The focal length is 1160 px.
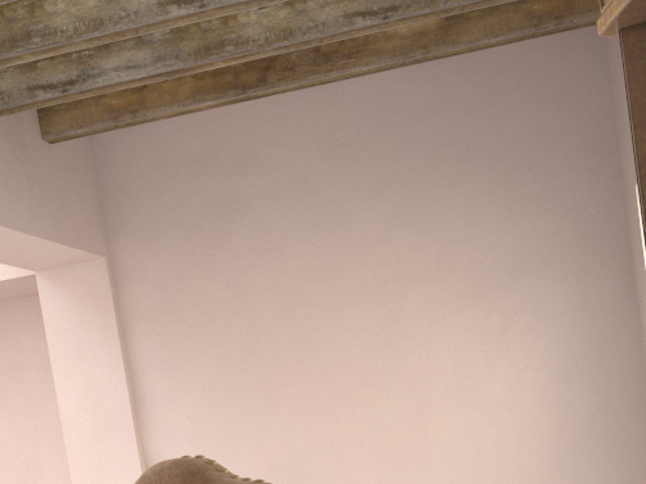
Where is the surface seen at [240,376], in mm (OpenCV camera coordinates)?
(-414, 666, 5870)

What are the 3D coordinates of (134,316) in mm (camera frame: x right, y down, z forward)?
(-961, 375, 6010)

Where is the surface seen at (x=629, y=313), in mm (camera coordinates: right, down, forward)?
(1438, 337, 5561)

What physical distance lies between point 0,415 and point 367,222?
2566 millimetres

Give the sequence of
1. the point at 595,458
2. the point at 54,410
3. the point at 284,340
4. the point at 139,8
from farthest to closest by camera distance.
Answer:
the point at 54,410 → the point at 284,340 → the point at 595,458 → the point at 139,8

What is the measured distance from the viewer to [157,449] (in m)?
5.91

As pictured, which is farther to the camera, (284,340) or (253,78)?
(284,340)

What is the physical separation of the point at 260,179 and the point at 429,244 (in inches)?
35.4

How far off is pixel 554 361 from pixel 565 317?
0.21 m

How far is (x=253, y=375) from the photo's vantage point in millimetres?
5859

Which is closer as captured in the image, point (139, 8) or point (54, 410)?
point (139, 8)

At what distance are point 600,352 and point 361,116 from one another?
1.61 m

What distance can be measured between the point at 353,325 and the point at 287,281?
40cm

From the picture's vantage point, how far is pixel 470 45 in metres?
5.20

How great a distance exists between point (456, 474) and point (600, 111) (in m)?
1.80

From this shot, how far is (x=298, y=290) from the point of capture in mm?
5869

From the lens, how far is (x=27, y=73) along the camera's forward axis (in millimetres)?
4968

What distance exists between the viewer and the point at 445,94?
5848 mm

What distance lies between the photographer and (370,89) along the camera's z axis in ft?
19.4

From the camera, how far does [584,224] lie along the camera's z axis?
5650 mm

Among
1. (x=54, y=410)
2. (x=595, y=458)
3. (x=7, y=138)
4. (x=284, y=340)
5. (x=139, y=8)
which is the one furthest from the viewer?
(x=54, y=410)

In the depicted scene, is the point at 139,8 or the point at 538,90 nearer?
the point at 139,8

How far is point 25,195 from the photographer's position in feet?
17.0
